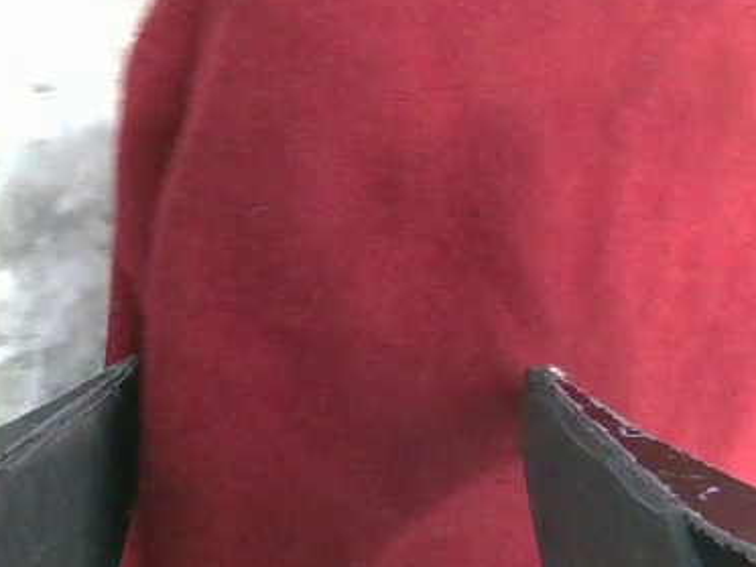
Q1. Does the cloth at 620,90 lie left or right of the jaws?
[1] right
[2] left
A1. [1]

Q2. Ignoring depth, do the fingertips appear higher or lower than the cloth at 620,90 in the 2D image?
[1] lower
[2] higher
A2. [1]

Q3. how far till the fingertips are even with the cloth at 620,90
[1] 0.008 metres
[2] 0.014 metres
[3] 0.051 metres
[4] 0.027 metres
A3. [3]

